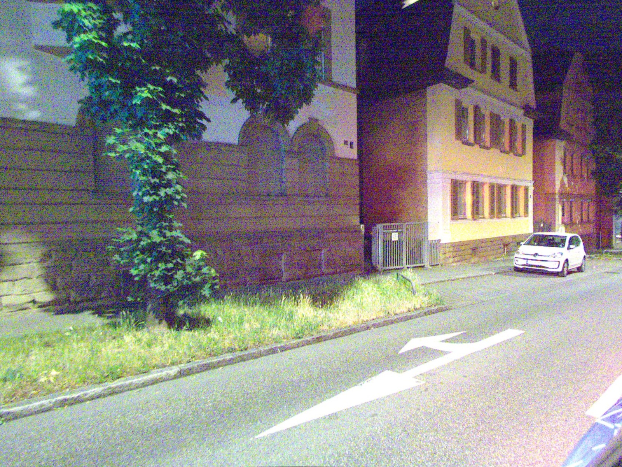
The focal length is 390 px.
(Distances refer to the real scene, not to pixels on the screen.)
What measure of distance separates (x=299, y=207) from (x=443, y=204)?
7198mm

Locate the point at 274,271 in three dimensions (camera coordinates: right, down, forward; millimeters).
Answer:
(-913, 907, 9567)

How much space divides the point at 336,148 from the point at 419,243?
16.5 ft

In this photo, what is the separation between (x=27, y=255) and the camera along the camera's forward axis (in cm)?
606

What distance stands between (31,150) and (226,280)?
426cm

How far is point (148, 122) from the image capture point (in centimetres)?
462

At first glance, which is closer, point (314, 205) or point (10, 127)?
point (10, 127)

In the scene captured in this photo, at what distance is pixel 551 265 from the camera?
13537 millimetres

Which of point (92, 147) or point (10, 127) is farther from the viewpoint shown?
point (92, 147)

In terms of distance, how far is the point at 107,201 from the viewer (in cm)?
692

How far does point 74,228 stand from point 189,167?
2424mm

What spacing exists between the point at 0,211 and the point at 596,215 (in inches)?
1371

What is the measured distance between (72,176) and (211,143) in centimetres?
278

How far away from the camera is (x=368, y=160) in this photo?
17.4 meters

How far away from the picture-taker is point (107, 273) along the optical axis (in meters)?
6.87

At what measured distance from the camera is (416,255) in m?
14.1

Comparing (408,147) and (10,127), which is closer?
(10,127)

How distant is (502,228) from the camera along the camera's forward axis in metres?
18.3

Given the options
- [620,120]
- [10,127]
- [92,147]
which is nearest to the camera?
[10,127]

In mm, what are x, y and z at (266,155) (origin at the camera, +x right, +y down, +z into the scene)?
(-1089, -1852, 9438)

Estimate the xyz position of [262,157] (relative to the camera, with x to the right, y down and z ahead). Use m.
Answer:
(-1.19, -1.78, 9.35)

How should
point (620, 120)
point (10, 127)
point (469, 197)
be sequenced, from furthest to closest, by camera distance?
point (620, 120), point (469, 197), point (10, 127)

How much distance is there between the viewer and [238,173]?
873 cm
